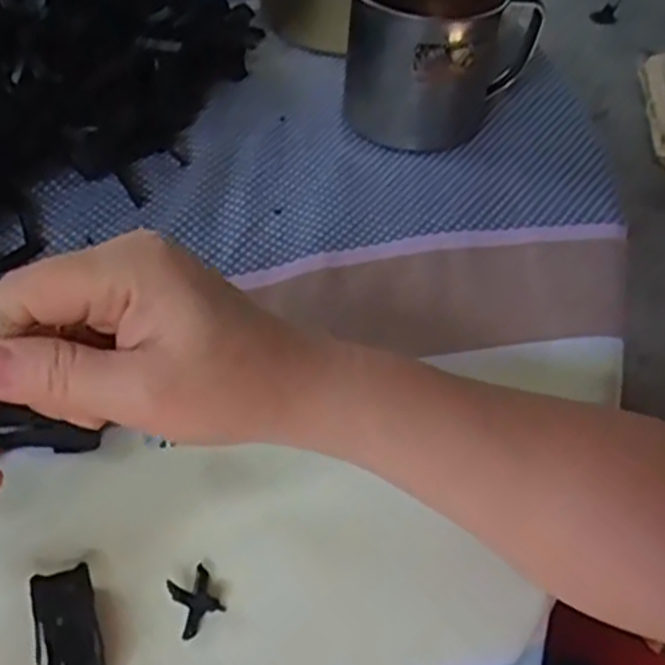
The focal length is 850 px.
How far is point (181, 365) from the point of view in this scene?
0.243m

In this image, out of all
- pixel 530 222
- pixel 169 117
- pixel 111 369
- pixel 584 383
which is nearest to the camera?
pixel 111 369

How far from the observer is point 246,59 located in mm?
619

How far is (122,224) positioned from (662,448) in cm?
30.7

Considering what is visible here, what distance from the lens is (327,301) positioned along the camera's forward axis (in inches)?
16.75

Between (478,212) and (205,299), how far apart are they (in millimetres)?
264

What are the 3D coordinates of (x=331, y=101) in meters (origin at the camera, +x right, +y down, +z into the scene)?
(-0.001, -0.155, 0.563)

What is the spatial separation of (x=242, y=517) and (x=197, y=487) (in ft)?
0.078

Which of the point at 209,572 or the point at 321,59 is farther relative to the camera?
the point at 321,59

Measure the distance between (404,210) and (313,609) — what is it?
0.245 meters

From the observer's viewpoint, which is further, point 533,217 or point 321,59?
point 321,59

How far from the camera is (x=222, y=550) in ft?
1.058

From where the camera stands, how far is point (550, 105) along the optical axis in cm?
58.5

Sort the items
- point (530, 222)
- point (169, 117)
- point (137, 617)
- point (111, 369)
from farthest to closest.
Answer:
point (169, 117)
point (530, 222)
point (137, 617)
point (111, 369)

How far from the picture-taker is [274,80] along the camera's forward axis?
0.594 meters

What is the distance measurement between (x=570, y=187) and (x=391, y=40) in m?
0.137

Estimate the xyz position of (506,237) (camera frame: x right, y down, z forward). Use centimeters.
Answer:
(9.6, -5.2, 46.5)

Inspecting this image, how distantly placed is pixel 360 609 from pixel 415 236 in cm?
22.3

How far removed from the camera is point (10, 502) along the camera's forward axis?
33.6 centimetres

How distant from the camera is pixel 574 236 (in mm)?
468

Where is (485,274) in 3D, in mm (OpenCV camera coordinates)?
(79, -30, 436)

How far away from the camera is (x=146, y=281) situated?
24.7 cm

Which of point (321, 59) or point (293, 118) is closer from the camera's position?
point (293, 118)
